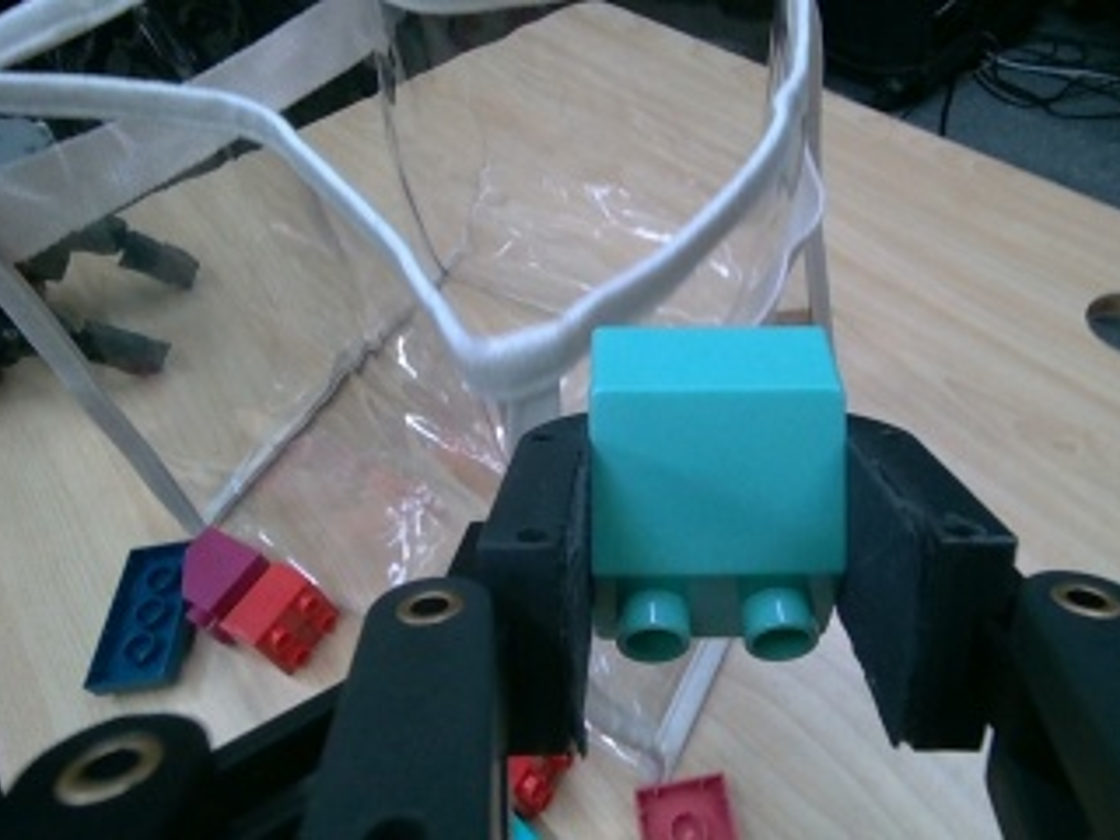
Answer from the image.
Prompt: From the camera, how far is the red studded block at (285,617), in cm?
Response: around 29 cm

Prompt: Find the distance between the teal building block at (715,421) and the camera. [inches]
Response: around 4 in

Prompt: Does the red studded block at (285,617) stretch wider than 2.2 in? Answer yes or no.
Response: no

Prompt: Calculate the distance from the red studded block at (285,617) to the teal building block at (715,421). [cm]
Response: around 26 cm

